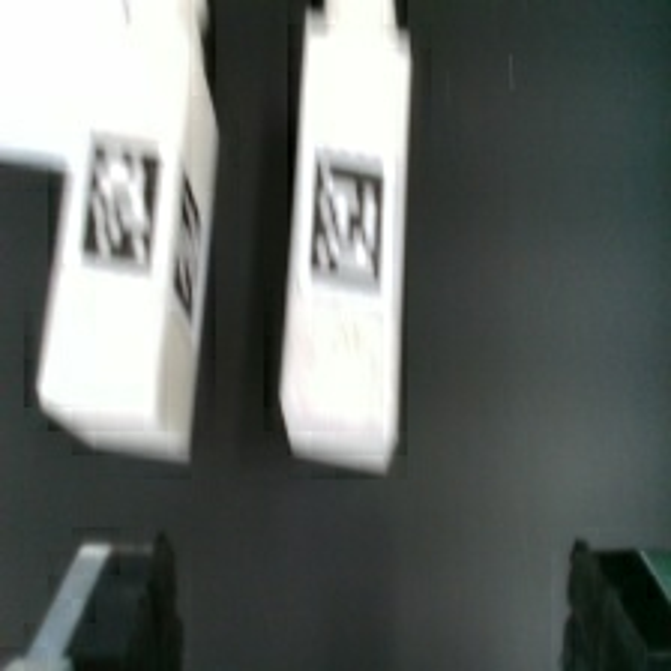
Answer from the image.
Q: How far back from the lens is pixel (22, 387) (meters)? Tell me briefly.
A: Pixel (22, 387) sits 0.147 m from the camera.
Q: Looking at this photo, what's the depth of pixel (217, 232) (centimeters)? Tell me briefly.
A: The camera sees pixel (217, 232) at a depth of 15.6 cm.
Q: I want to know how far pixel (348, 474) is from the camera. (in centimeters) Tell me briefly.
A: From the viewpoint of this photo, pixel (348, 474) is 14.7 cm away.
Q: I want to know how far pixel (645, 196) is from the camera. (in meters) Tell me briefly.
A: The depth of pixel (645, 196) is 0.163 m.
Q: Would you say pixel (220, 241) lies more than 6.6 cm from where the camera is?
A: Yes
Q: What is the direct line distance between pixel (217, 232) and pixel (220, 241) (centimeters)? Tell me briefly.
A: The actual distance between pixel (217, 232) and pixel (220, 241) is close to 0.2 cm.
